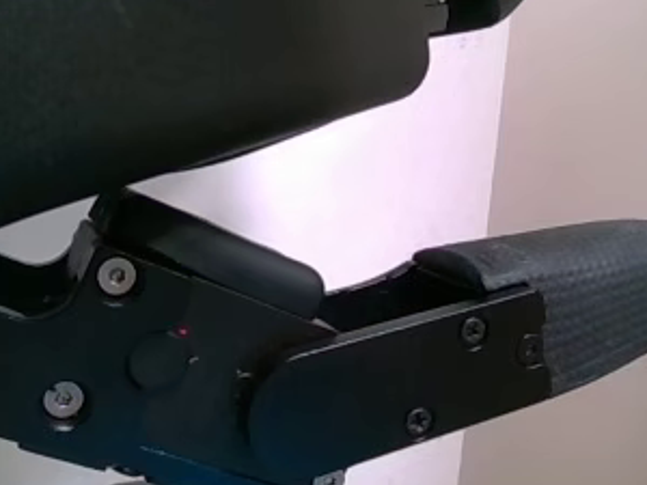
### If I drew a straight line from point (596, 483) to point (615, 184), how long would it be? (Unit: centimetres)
23.8 centimetres

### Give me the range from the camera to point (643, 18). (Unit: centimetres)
56.6 centimetres

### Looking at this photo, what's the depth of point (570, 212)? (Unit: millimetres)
612 millimetres

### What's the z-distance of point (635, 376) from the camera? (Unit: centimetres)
62.1 centimetres

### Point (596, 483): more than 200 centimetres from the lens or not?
no

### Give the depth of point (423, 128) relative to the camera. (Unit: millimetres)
440 millimetres

